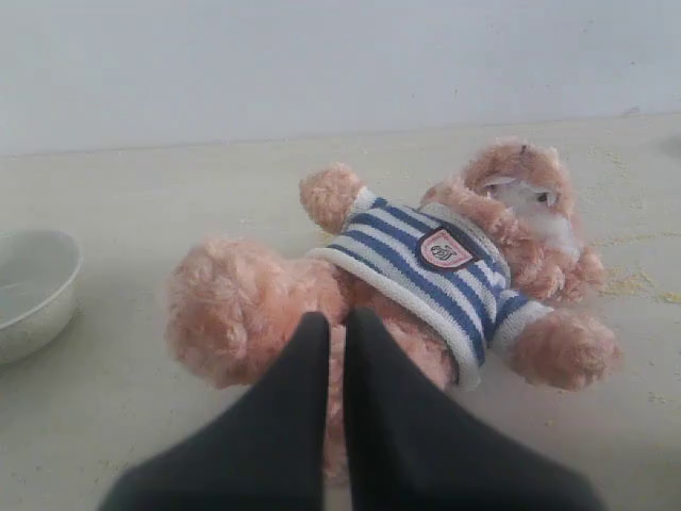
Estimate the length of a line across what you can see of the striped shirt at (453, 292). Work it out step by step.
Real size ~ 13.1 cm
Edges: (353, 205), (512, 344)
Size in pixels = sqrt((512 - 353)**2 + (344 - 205)**2) = 211 px
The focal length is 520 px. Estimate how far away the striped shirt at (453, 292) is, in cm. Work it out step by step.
Depth = focal length * real size / size in pixels = 520 * 13.1 / 211 = 32.3 cm
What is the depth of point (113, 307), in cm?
43.0
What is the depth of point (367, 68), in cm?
65.3
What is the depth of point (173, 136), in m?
0.710
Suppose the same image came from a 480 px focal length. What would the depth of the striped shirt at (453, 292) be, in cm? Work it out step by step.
Depth = focal length * real size / size in pixels = 480 * 13.1 / 211 = 29.8 cm
